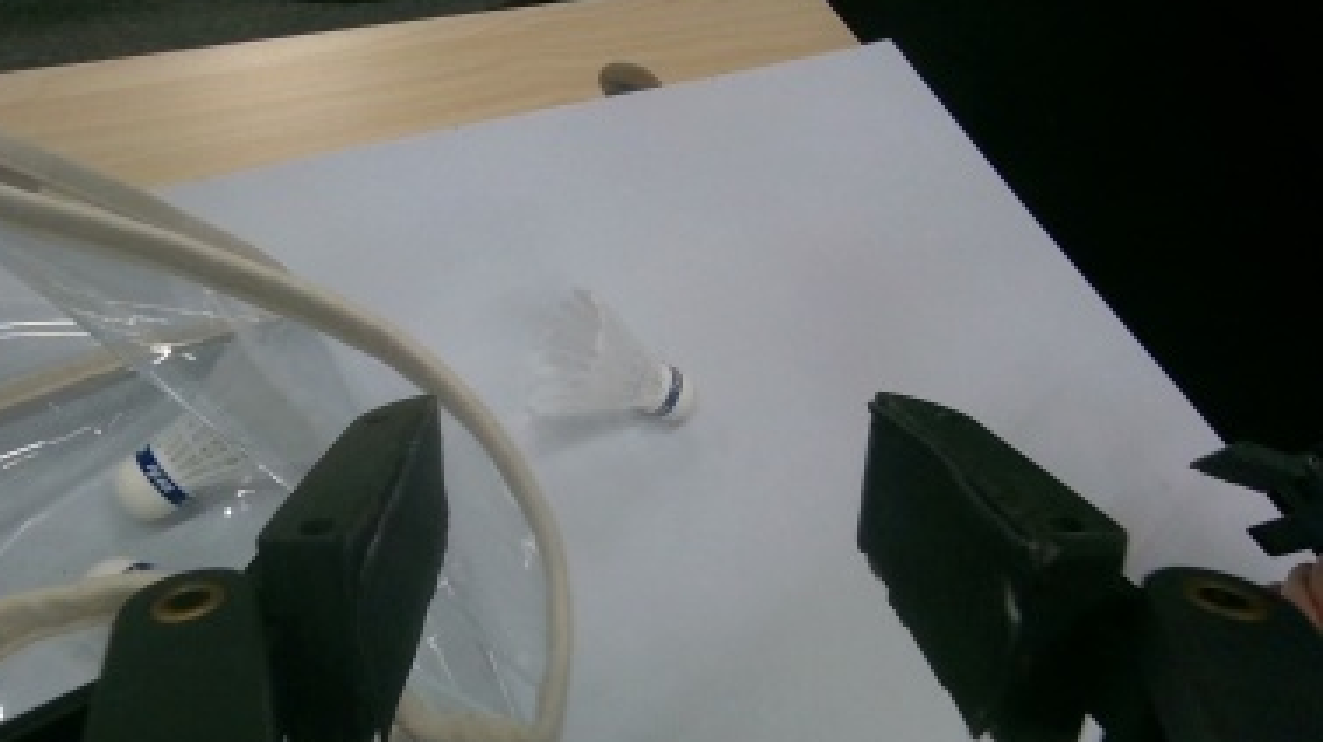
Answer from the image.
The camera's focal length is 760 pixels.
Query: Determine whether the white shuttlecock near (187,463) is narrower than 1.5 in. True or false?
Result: true
